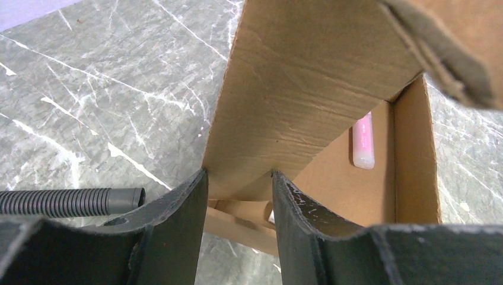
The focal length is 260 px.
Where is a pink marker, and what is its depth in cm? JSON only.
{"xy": [363, 160], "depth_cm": 28.8}
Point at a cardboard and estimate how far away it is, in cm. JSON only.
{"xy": [387, 194], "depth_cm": 27.8}
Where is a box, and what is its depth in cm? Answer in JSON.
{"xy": [324, 66], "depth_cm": 8.5}
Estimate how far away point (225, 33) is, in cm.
41.9
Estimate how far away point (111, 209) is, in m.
0.22
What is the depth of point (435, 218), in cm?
21.7
